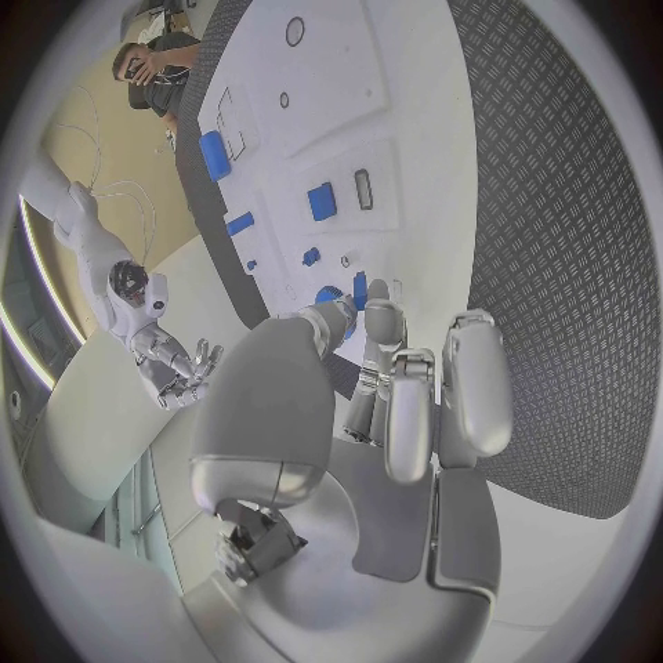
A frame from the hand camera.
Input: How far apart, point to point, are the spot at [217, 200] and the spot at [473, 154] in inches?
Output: 17.1 inches
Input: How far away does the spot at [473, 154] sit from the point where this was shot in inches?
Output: 2.6 inches
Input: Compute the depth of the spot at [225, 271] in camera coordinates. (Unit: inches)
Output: 20.6 inches
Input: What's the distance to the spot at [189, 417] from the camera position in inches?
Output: 47.3 inches
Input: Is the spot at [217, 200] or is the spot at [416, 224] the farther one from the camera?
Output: the spot at [217, 200]
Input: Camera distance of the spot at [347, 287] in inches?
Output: 7.9 inches
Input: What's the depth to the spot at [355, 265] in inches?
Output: 6.9 inches
